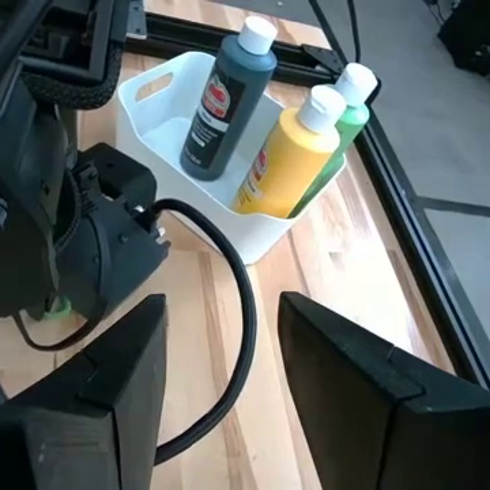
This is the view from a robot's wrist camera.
- Q: distance between the dark grey bottle near <244, 66> and the yellow bottle near <302, 143> in cm? Return JSON.
- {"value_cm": 9.6}
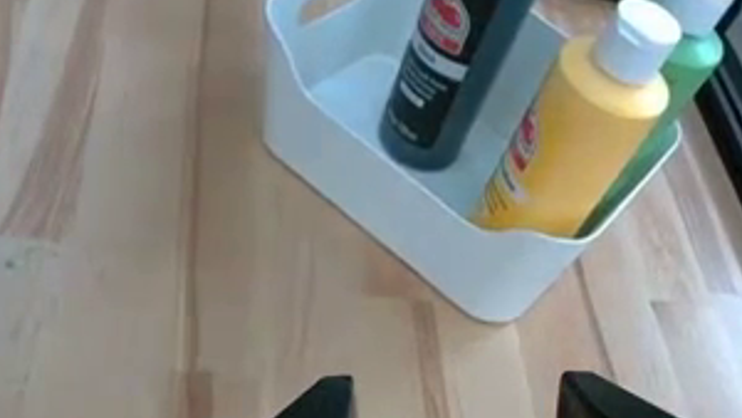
- Q: distance between the white bin near <490, 270> and the yellow bottle near <602, 100> in cm? Return JSON.
- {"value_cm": 10.3}
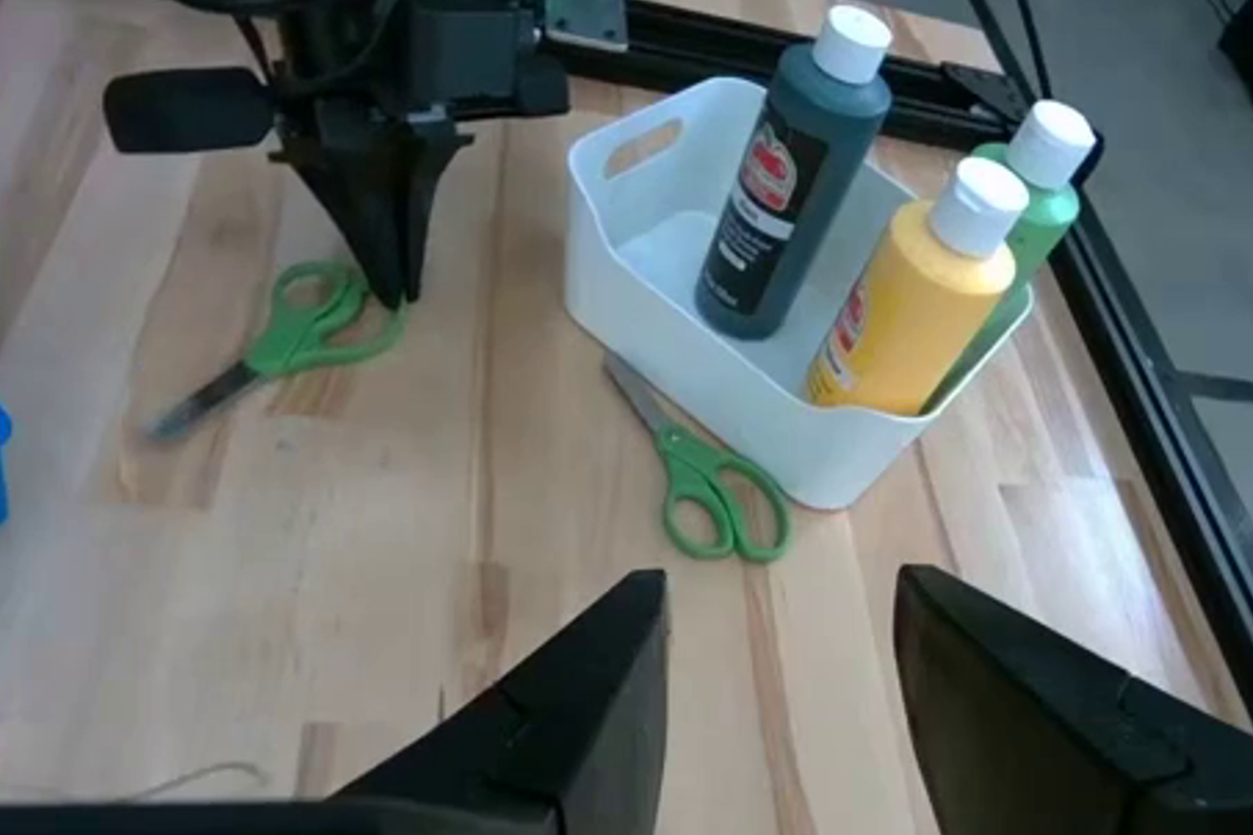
- Q: distance between the yellow bottle near <936, 275> and the white bin near <825, 452> in cm? Return JSON.
- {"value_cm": 9.8}
